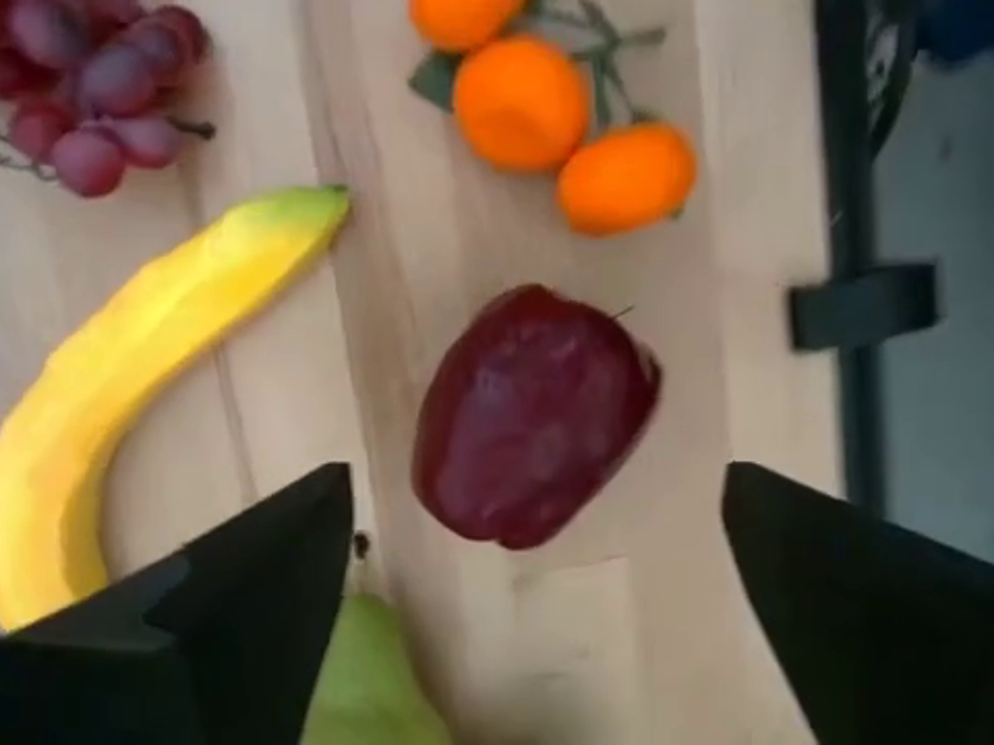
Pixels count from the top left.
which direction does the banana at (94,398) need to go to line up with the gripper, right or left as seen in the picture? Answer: right
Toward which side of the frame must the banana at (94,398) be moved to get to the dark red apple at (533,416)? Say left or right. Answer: right
